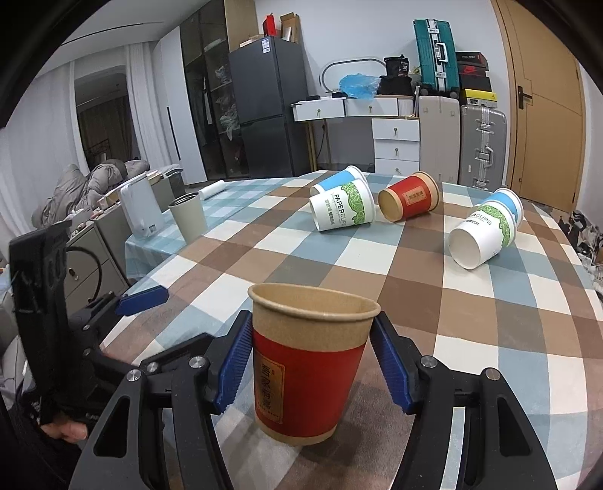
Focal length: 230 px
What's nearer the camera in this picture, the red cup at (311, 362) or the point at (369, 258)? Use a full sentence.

Between the red cup at (311, 362) and the point at (369, 258), the lens is nearest to the red cup at (311, 362).

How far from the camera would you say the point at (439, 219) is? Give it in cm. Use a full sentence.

From the lens, the point at (439, 219) is about 34.8 centimetres away.

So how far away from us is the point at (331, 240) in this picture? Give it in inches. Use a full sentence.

The camera sees the point at (331, 240) at a depth of 13.1 inches.

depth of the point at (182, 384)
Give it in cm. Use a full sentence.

In this image, the depth of the point at (182, 384) is roughly 6.0 centimetres.

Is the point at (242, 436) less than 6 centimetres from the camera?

no

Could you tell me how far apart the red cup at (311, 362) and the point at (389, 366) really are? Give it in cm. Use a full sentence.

A straight line from the red cup at (311, 362) to the point at (389, 366) would be 3.2 centimetres long.

